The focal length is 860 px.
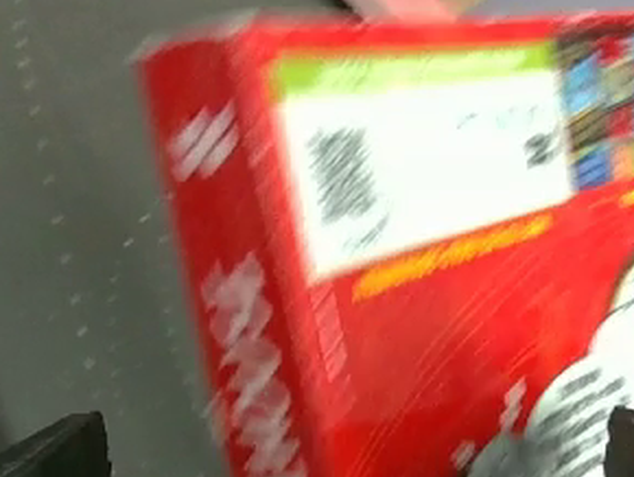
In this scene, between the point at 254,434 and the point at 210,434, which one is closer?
the point at 254,434

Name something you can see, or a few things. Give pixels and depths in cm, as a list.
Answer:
- red book (488, 366): 13.6 cm

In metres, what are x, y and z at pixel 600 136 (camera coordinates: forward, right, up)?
(0.157, 0.052, 0.018)

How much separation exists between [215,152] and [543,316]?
65mm

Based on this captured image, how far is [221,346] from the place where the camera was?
122mm

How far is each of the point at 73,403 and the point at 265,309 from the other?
0.641 feet

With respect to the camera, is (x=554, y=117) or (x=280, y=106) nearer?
(x=280, y=106)

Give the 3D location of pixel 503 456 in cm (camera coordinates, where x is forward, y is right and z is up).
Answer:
(13.7, 3.1, -3.6)

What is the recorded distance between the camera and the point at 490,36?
0.457 feet

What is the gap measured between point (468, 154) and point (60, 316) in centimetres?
20.4

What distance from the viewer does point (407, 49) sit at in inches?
5.03

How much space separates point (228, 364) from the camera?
12.1cm

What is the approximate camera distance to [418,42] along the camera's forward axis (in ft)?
0.424

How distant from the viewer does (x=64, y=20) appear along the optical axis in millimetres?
357

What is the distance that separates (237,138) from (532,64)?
5.9cm

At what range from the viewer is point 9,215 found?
0.986ft

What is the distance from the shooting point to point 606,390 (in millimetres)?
155
